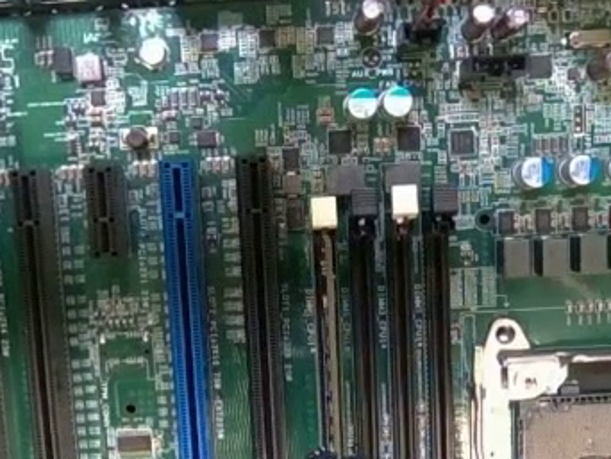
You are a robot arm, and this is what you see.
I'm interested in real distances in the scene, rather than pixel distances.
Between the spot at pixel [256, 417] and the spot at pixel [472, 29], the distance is 11.9 cm.
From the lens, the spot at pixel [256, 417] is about 19.2 cm away.
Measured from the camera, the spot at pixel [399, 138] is 19.7 cm away.
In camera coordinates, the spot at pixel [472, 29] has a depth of 18.9 cm.
